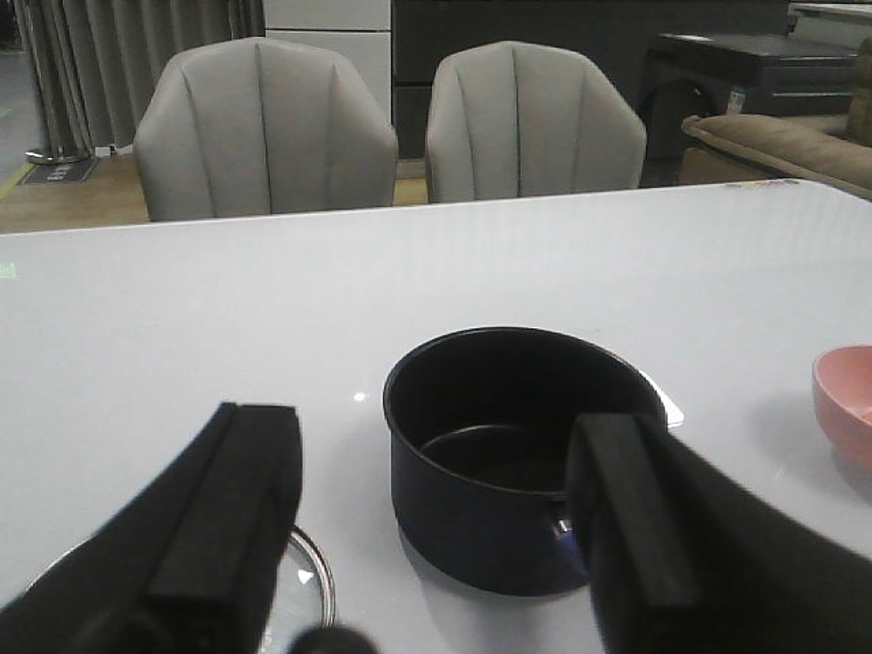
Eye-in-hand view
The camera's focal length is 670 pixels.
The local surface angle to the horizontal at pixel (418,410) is 90°.
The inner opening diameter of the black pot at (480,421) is 0.152 m.
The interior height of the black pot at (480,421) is 0.085 m.
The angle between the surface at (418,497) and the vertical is 5°.
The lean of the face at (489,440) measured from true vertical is 84°.
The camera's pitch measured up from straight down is 60°.
